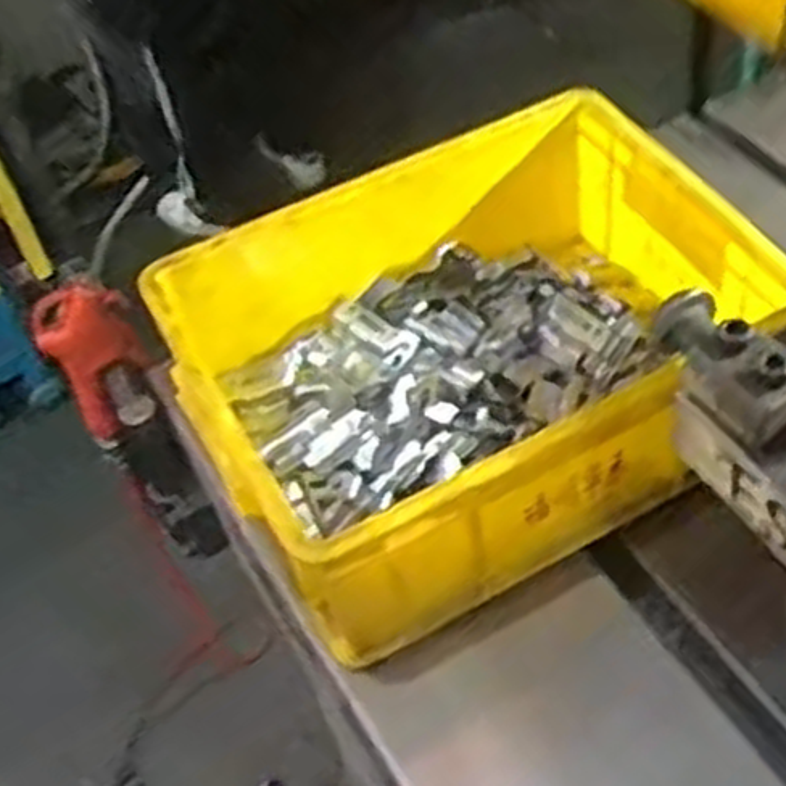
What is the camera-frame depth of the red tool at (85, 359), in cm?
84.1
